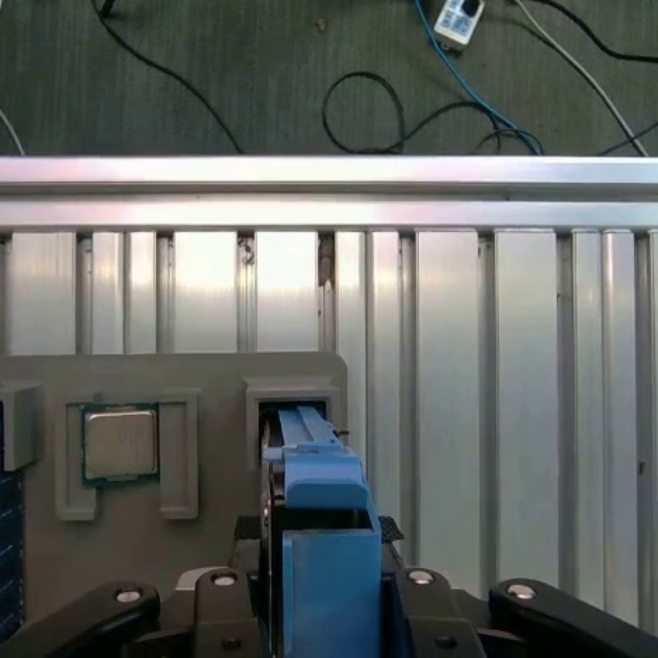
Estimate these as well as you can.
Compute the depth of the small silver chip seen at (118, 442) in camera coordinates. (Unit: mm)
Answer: Approximately 256 mm
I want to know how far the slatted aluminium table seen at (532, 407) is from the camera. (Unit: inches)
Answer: Approximately 11.0 in
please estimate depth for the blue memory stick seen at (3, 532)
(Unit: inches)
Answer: Approximately 9.7 in
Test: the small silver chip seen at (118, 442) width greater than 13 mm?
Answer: Yes
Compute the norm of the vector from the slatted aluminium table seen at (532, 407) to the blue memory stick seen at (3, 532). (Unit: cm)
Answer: Approximately 25.7 cm
